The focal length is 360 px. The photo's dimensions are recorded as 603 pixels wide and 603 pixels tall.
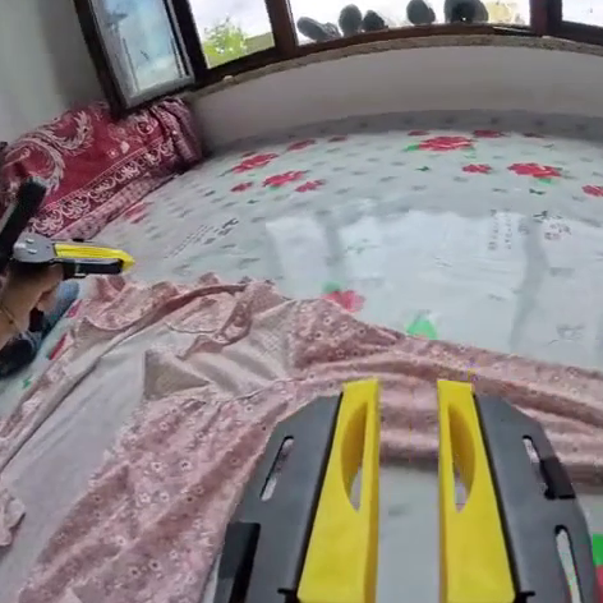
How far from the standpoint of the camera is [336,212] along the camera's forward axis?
720 millimetres

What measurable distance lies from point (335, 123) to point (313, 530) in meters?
1.598

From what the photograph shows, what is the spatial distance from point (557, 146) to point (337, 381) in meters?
1.031

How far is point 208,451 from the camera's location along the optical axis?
12.94 inches

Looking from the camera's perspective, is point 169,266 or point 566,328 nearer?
point 566,328

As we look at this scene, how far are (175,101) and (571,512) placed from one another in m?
1.939

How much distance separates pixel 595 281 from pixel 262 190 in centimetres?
82.4

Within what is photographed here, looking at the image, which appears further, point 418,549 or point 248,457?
point 248,457

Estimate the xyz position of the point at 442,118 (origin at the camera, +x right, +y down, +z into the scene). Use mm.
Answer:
(489, -730, 1247)

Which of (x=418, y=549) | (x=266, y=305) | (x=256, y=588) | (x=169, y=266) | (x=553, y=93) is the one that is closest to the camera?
(x=256, y=588)

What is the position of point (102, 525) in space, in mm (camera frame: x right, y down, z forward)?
(-217, 205, 295)

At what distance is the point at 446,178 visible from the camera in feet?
2.472

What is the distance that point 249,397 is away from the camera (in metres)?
0.372

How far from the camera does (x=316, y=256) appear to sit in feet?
1.939

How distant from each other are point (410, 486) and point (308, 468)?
213mm

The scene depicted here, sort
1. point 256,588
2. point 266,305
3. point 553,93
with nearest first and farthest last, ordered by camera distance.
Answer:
point 256,588 < point 266,305 < point 553,93

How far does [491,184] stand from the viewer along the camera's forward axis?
0.684 meters

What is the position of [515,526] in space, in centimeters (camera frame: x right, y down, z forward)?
(4.1, 4.3, 5.2)

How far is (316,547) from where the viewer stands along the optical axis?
0.059m

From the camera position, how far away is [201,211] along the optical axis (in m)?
1.011

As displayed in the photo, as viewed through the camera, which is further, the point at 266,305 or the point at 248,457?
the point at 266,305

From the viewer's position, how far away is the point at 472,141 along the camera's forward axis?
3.198 ft

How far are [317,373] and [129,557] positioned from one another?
259mm
